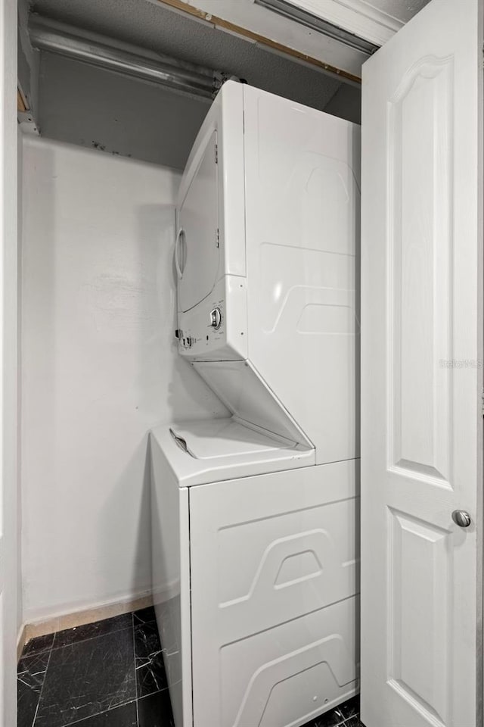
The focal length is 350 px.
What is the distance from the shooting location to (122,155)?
6.27 ft

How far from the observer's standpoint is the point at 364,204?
127 centimetres

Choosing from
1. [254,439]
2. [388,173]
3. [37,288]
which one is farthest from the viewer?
[37,288]

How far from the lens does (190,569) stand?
106cm

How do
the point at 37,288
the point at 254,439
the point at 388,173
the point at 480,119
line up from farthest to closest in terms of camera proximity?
the point at 37,288
the point at 254,439
the point at 388,173
the point at 480,119

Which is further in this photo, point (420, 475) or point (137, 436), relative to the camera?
point (137, 436)

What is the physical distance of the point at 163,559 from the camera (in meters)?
1.41

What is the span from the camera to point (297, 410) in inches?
49.2

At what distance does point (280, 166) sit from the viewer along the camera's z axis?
1.21m

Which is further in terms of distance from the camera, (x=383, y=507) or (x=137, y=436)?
(x=137, y=436)

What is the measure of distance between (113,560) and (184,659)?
1008mm

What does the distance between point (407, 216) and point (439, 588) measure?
112cm

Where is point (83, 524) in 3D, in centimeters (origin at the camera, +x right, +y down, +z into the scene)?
(-83, 85, 184)

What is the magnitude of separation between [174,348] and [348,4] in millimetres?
1572

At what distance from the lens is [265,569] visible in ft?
3.87

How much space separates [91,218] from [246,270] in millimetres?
1152

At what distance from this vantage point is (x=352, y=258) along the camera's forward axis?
1355 mm

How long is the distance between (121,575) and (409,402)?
176 cm

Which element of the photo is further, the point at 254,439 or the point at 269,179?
the point at 254,439

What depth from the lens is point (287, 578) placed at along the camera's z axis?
1226 mm

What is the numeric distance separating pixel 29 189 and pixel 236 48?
4.14 feet

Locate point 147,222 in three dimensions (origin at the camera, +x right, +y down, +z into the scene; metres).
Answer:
(-0.53, -0.79, 1.95)

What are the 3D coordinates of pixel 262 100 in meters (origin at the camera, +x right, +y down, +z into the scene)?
(0.07, -0.89, 1.18)
